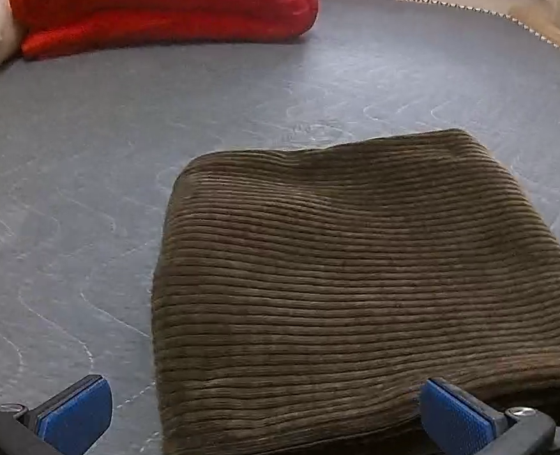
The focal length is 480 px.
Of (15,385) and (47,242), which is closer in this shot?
(15,385)

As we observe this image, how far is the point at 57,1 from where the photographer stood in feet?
2.56

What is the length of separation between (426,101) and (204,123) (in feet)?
1.15

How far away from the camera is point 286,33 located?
0.90 meters

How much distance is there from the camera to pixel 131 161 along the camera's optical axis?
19.27 inches

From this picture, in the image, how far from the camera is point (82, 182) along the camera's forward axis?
0.45 meters

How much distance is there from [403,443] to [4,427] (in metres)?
0.23

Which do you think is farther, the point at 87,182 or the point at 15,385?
the point at 87,182

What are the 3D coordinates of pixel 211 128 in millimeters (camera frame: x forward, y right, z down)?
(561, -83, -120)

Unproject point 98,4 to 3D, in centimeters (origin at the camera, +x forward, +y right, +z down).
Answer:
(80.8, -35.0, -44.2)

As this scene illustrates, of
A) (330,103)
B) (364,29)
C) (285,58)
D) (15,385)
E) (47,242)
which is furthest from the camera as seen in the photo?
(364,29)

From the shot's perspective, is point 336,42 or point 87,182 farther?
point 336,42

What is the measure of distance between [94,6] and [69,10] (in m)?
0.05

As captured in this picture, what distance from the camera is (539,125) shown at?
2.276ft

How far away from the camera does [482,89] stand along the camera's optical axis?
79.5cm

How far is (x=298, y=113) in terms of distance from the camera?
24.14 inches

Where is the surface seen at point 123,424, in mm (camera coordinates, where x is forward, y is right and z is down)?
(252, -93, 115)

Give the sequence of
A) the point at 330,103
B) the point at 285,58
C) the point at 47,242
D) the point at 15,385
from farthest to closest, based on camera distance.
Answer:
the point at 285,58 > the point at 330,103 > the point at 47,242 > the point at 15,385

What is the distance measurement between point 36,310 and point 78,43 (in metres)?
0.70

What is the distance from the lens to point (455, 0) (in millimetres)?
1477

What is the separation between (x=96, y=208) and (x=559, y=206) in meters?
0.51

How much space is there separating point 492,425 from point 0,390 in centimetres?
28.8

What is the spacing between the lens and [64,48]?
2.703 ft
